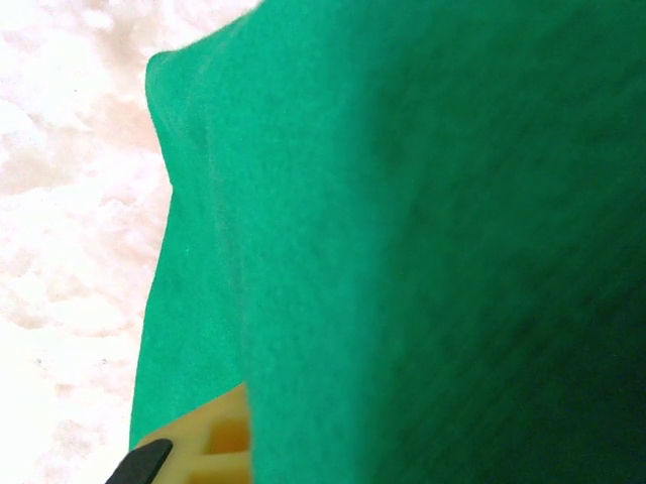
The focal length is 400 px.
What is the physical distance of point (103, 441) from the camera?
279 mm

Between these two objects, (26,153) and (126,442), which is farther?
(126,442)

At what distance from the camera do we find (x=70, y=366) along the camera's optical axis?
0.889 ft

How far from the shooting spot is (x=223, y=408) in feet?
0.241

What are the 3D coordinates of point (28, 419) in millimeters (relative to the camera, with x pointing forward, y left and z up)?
(264, 198, -117)

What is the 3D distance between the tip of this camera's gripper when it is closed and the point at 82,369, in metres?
0.252

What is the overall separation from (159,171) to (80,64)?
8.7cm

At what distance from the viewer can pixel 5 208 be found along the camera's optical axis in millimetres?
257

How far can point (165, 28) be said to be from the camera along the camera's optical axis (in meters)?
0.283

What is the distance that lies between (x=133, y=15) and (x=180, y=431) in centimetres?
30.6

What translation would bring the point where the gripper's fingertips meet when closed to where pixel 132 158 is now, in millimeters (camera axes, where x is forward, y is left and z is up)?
(186, 136, 97)

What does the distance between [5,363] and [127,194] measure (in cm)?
13.6

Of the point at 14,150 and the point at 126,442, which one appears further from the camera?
the point at 126,442

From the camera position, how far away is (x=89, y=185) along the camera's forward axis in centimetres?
27.1

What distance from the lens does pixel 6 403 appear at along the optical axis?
26.0 centimetres

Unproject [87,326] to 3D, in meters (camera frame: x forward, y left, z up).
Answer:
(0.273, 0.164, -0.056)

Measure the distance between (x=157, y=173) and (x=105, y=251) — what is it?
0.066 metres

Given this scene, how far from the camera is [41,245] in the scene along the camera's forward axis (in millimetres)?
264

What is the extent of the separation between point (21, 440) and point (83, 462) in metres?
0.042

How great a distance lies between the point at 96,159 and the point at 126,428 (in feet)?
0.629

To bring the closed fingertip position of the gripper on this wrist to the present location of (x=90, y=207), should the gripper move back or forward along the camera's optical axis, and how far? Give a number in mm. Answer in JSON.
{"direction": "forward", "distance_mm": 179}

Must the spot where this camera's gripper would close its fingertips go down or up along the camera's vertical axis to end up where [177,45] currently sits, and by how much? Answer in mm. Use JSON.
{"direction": "up", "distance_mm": 181}

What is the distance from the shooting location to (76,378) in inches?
10.71

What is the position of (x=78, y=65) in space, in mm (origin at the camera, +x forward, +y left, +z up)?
(267, 167, 123)
